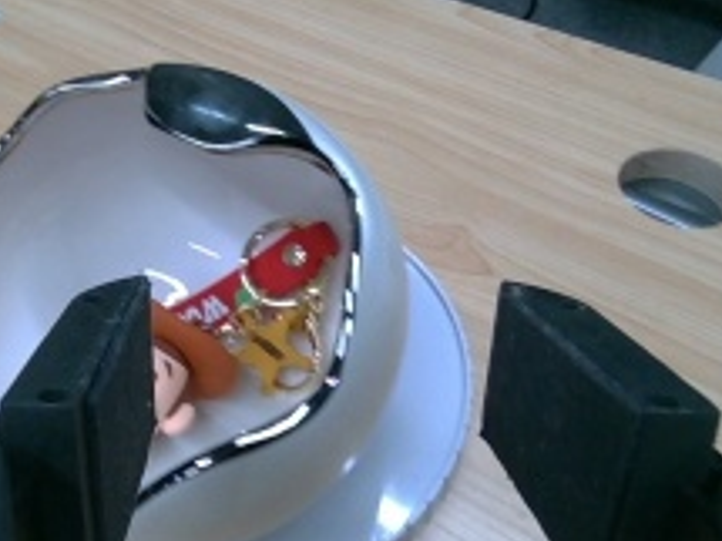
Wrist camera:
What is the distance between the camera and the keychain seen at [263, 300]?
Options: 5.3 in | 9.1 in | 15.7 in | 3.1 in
9.1 in
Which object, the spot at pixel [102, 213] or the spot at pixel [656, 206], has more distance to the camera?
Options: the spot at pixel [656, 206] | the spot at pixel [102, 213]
the spot at pixel [656, 206]
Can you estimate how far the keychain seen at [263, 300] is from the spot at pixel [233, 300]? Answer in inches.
0.5 in
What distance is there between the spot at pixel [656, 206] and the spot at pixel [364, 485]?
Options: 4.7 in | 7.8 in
7.8 in
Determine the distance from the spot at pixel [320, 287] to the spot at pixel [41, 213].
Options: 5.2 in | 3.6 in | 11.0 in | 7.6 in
3.6 in
